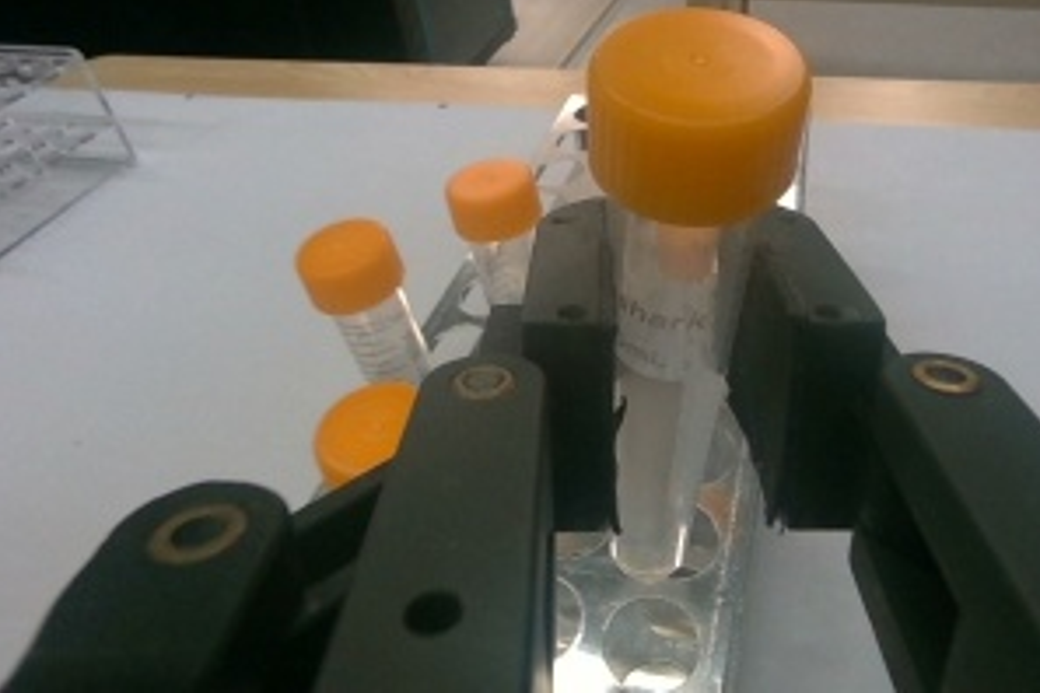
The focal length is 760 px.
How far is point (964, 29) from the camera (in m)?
2.09
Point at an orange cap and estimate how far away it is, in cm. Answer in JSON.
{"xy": [702, 82], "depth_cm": 6.1}
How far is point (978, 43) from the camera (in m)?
2.02
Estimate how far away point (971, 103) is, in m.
0.47
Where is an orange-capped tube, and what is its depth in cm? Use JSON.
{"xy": [351, 267], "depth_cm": 15.7}
